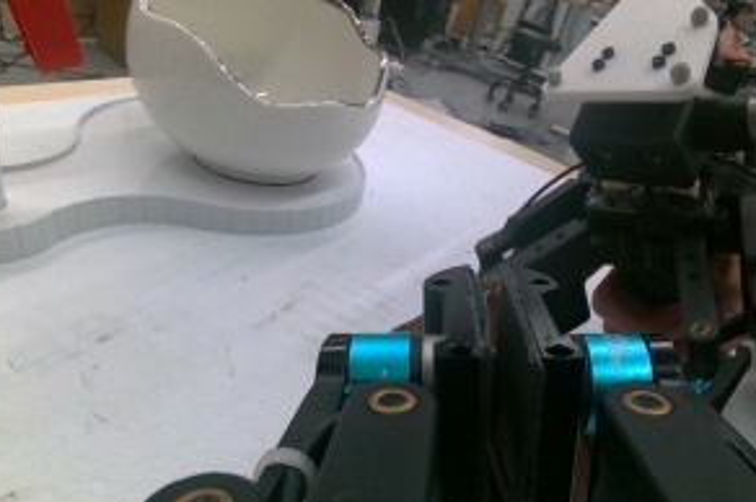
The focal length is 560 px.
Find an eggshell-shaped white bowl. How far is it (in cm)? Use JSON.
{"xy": [257, 71], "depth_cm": 37.1}
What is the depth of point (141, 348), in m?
0.212
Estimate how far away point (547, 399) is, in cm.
8.3
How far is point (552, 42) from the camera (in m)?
3.470
